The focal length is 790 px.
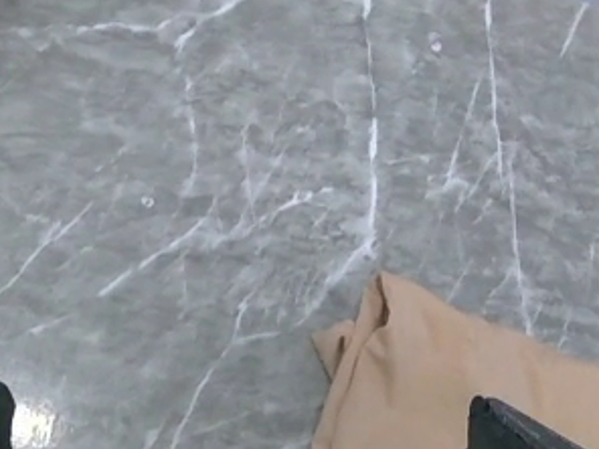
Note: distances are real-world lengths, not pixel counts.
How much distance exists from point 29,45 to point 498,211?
33.2cm

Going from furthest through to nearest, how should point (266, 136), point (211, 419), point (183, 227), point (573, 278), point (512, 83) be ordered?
point (512, 83) → point (573, 278) → point (266, 136) → point (183, 227) → point (211, 419)

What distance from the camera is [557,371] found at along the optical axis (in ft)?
1.674

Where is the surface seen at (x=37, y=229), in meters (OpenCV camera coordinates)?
(-0.153, 0.003, 0.460)

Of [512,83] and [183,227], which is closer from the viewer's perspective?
[183,227]

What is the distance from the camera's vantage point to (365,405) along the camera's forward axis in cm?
45.9

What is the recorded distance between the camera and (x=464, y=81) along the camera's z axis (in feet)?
1.969

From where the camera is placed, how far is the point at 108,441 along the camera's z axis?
16.90 inches

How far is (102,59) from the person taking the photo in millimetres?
512

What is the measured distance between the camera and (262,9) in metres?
0.565

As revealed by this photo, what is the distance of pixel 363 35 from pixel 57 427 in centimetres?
34.4

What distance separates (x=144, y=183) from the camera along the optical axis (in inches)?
19.35

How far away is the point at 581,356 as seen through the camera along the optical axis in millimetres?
549

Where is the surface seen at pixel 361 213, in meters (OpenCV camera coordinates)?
(0.040, -0.006, 0.533)

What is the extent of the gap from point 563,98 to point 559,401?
0.244 meters

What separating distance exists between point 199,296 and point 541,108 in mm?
308

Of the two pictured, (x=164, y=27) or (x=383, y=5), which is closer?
(x=164, y=27)

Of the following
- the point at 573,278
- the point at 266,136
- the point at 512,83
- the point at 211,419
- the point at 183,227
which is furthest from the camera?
the point at 512,83

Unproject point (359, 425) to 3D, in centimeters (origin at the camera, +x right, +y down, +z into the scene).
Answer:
(3.4, 11.7, 45.1)

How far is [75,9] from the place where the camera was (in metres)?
0.519

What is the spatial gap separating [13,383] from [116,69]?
0.209 meters

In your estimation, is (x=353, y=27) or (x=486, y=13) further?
(x=486, y=13)

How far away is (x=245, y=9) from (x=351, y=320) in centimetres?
22.7
